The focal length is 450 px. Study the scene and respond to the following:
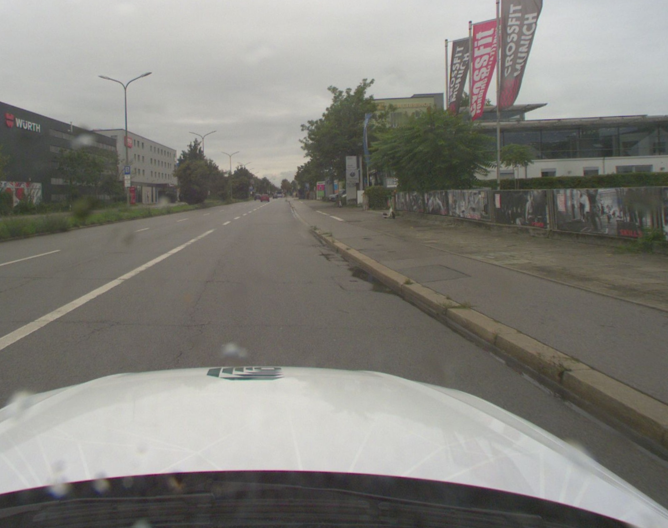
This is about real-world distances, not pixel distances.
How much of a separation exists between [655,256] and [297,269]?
21.2 feet

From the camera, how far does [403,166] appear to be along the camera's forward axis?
2148 cm

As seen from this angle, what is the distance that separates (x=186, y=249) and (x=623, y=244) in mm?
10795

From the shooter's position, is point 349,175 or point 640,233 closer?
point 640,233

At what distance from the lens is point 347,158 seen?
41927mm

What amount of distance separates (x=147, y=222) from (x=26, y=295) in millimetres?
23736

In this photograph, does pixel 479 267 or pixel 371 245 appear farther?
pixel 371 245

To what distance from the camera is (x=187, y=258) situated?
1179cm

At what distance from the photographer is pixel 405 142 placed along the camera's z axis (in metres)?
21.6

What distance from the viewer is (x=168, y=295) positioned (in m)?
7.30

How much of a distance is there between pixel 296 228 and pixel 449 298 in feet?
56.5

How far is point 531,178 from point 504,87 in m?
29.8

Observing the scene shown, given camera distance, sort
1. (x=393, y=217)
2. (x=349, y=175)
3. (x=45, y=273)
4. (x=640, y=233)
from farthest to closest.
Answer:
(x=349, y=175)
(x=393, y=217)
(x=640, y=233)
(x=45, y=273)

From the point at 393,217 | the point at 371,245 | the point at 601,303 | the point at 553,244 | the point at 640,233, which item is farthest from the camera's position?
the point at 393,217

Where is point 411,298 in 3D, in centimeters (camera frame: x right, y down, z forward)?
(110, 49, 759)

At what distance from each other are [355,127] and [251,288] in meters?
43.4

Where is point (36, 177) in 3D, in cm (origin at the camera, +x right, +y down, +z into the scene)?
(-3723, -1018, 4999)

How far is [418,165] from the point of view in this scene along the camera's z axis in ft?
59.9

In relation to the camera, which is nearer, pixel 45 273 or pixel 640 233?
pixel 45 273

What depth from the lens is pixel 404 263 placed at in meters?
10.2

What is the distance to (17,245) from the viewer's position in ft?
47.3

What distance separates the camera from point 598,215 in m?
10.9

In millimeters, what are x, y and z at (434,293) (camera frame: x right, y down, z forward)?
(1411, 404, 7491)
